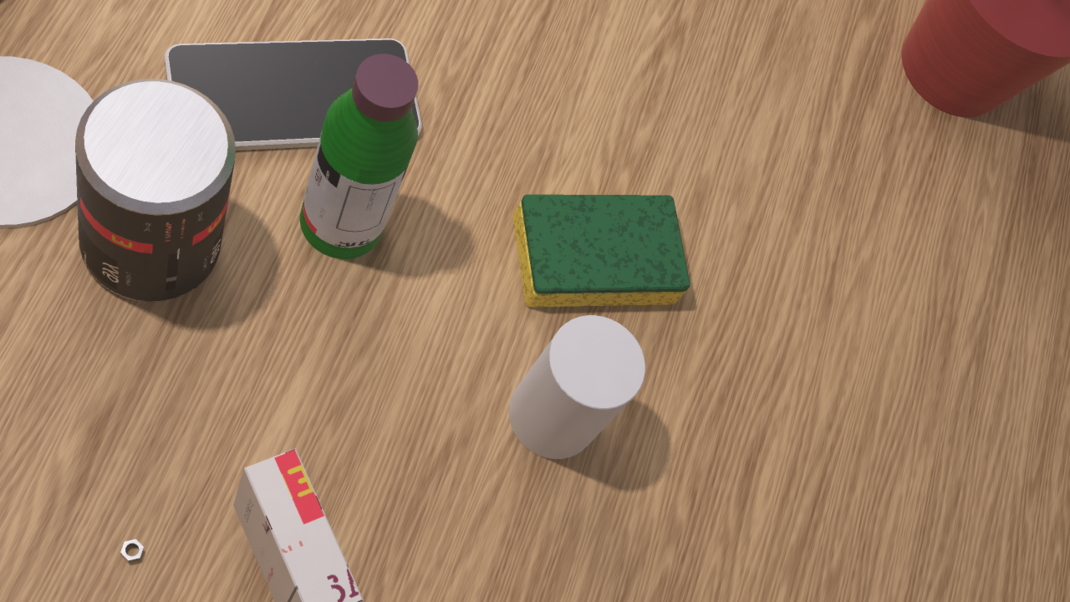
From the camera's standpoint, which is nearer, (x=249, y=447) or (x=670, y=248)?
(x=249, y=447)

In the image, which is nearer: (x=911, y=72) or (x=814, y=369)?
(x=814, y=369)

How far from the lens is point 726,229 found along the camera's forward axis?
0.874 m

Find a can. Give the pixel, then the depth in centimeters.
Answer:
[152, 187], 66.2 centimeters

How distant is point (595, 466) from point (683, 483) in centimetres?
5.2

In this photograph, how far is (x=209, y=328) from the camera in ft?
2.489

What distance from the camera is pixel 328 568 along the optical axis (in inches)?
25.90

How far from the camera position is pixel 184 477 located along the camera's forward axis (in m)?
0.723

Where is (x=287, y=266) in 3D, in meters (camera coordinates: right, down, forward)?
(-0.137, -0.019, 0.785)

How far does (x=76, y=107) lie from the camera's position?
785 millimetres

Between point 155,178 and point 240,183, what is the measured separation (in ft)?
0.440

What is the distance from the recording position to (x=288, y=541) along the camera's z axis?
0.658m

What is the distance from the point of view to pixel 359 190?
0.724 metres

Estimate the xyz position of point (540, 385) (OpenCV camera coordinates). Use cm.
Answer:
(0.3, 4.3, 72.9)

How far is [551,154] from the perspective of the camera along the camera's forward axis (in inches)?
33.93

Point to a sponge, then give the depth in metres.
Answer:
(599,250), 0.813 metres

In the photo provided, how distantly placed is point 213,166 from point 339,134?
64 millimetres

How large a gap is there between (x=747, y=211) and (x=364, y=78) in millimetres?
305

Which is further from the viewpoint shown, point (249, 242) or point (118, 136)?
point (249, 242)
